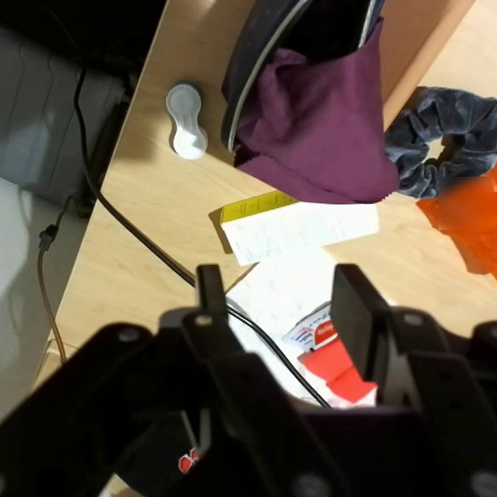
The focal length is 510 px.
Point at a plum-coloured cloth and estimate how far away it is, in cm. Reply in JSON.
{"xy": [310, 135], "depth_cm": 31.2}
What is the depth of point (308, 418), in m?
0.095
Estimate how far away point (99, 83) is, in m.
1.017
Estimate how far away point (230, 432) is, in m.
0.087
